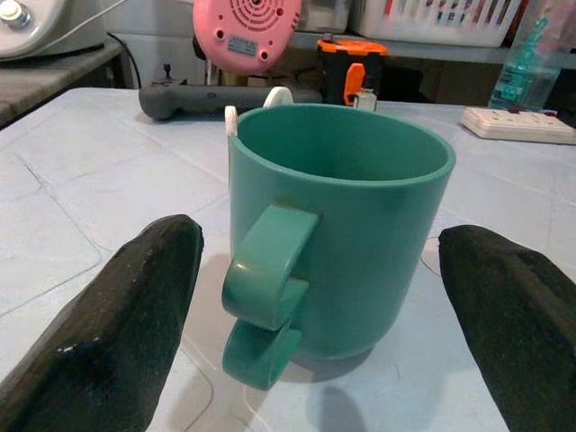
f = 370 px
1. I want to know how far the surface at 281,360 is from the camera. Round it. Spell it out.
four inches
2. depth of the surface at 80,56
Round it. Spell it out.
twenty-five inches
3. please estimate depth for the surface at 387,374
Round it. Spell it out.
six inches
